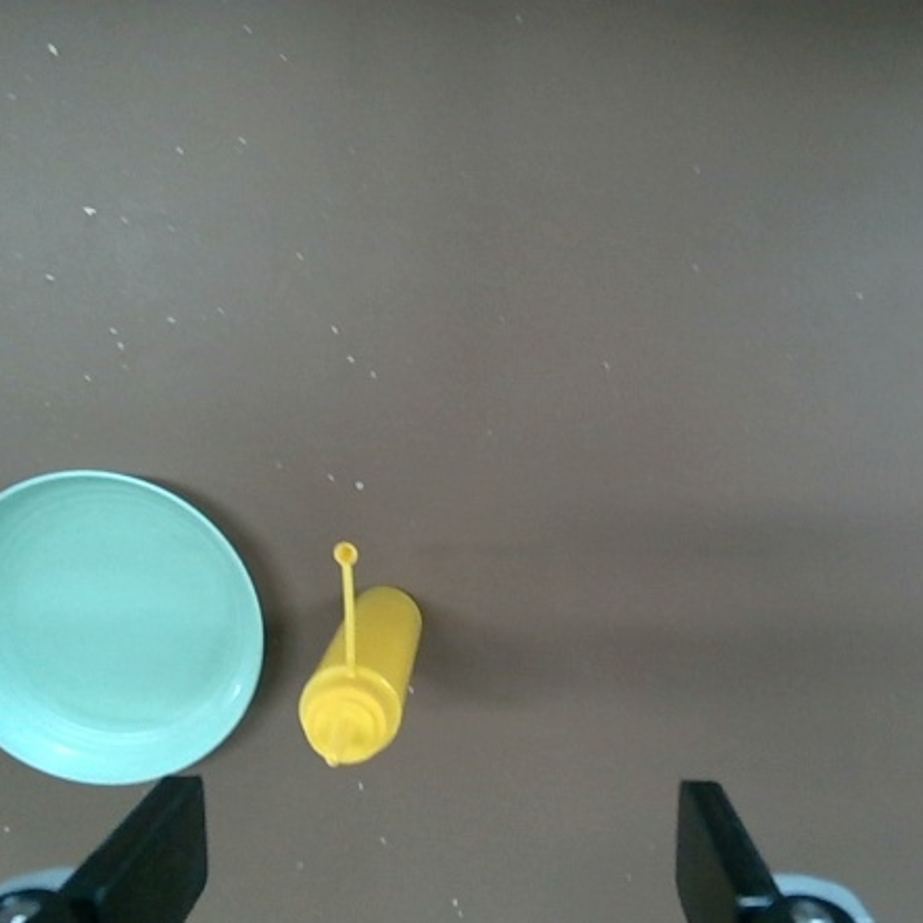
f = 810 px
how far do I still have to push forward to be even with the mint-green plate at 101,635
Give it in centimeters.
The mint-green plate at 101,635: 34.1 cm.
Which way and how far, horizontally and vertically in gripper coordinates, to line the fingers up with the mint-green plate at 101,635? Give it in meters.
Shift 0.240 m left and 0.063 m down.
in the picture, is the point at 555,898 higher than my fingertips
No.
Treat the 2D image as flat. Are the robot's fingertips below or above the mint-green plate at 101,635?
The robot's fingertips appear below the mint-green plate at 101,635 in the 2D image.
